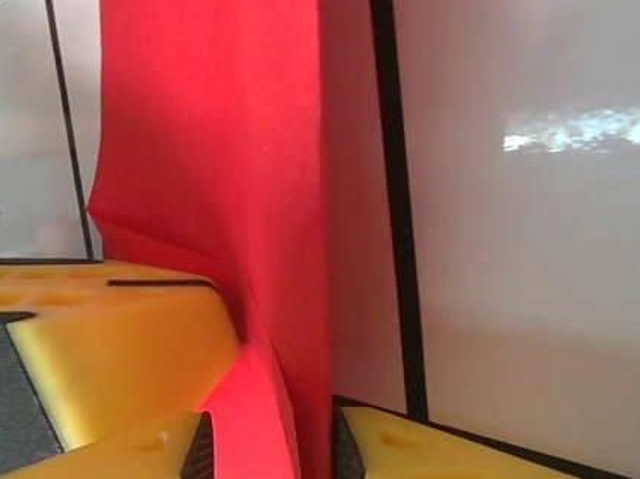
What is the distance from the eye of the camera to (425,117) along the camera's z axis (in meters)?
0.085

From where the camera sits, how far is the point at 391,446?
7.8cm

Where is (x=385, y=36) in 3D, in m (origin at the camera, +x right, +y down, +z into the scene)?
(0.009, -0.029, 0.086)

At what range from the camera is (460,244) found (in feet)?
0.280

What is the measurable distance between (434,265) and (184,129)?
5.9cm

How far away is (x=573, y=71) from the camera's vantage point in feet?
0.234

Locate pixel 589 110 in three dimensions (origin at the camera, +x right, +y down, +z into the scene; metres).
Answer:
(0.031, -0.015, 0.071)

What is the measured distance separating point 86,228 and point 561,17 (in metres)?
0.127

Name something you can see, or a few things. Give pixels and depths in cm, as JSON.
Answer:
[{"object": "paper", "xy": [217, 80], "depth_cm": 10.9}]

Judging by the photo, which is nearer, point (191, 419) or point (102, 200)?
point (191, 419)

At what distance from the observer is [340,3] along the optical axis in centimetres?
9.0

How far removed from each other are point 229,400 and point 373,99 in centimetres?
7.0

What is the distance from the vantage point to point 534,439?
8.5 centimetres

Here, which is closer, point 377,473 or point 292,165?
point 377,473

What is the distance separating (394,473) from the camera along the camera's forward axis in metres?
0.070

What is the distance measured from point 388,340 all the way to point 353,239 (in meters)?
0.017

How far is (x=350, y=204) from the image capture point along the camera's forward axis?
0.096 m
